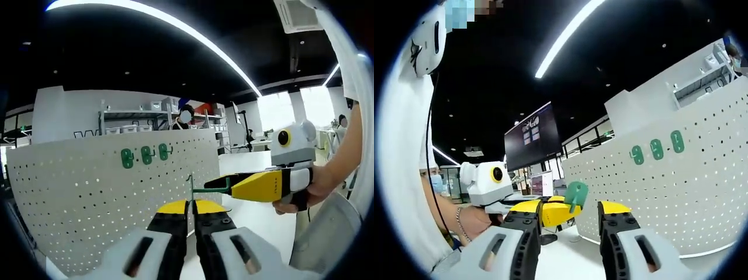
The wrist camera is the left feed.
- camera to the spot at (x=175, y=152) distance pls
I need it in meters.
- roughly 0.356 meters
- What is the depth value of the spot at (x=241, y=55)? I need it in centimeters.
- roughly 235.7 centimeters
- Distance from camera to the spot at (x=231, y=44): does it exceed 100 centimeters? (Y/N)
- Y
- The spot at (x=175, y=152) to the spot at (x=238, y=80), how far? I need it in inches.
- roughly 168.1 inches
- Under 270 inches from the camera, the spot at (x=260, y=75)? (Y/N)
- Y
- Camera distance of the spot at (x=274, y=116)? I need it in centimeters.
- roughly 448.8 centimeters
